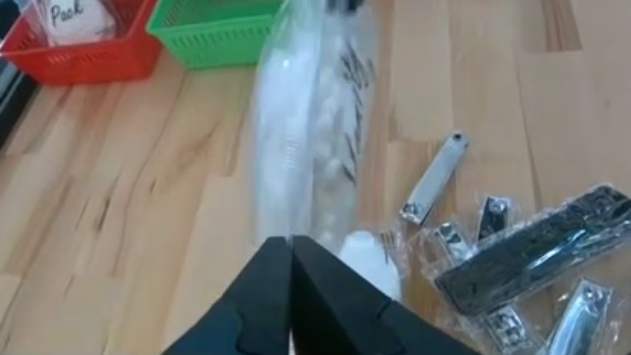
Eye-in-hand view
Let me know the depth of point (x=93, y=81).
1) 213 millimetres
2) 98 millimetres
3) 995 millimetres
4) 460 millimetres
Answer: 4
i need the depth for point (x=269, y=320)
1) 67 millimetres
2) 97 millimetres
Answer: 1
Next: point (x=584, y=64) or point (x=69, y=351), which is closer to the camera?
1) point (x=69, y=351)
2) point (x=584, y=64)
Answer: 1
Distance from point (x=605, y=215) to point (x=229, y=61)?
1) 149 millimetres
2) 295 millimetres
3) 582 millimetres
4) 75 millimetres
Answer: 2
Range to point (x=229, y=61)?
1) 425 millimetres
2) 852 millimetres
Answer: 1
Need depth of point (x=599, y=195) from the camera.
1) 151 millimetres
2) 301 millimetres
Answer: 2
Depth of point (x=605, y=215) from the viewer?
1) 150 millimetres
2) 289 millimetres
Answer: 2
